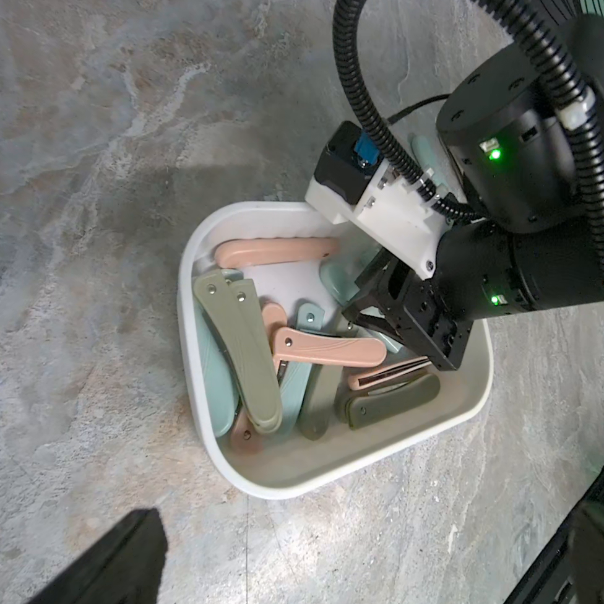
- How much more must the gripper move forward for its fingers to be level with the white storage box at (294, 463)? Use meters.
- 0.134 m
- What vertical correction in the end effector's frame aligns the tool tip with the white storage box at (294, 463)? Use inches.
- down 5.2 in
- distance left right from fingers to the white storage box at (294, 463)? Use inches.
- left 1.8 in
